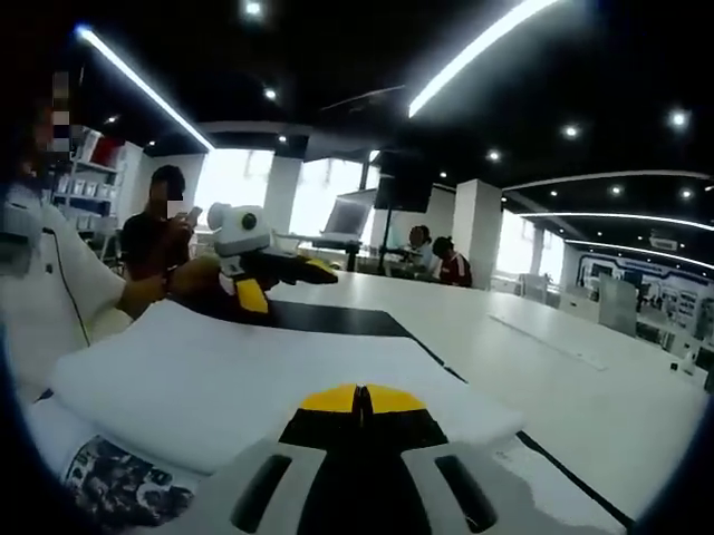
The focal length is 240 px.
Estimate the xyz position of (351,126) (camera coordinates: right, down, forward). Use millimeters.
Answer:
(-41, -709, 947)

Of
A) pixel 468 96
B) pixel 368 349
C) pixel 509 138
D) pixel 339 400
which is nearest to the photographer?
pixel 339 400

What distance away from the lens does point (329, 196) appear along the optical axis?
178.64 inches

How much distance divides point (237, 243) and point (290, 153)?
15.905 ft

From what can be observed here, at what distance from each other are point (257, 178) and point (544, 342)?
5001mm

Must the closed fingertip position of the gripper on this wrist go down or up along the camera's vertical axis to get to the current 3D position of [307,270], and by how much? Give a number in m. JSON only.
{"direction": "up", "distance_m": 0.064}

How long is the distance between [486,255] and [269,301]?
4.560 meters

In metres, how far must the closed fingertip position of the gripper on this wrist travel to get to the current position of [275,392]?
0.070

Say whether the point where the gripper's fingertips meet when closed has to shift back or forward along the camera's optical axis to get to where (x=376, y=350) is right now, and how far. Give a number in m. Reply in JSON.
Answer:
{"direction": "forward", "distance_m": 0.105}

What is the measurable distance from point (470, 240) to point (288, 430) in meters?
4.454

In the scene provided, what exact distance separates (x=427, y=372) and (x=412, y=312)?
22.0 centimetres

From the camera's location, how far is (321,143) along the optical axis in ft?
3.492

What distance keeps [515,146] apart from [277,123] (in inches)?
148.91

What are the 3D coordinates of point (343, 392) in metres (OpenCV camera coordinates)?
(-0.008, 0.054, 0.101)

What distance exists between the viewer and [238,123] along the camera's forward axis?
2.951 meters

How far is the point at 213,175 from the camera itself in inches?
152.69

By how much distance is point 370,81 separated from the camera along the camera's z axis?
6.863ft

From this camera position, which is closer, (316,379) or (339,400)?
(339,400)

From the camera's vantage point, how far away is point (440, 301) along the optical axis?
55.6 centimetres

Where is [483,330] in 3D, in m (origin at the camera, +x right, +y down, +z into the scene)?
(0.208, 0.091, 0.354)

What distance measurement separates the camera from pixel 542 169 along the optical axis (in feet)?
9.229

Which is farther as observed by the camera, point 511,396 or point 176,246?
point 176,246

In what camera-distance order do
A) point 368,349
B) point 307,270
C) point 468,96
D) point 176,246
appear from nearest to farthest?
point 368,349, point 307,270, point 176,246, point 468,96

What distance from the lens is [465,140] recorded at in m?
2.938

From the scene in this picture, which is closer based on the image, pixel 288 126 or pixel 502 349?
pixel 502 349

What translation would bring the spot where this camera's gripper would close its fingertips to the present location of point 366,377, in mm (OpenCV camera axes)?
(-7, 25, 49)

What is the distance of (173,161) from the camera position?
11.536 ft
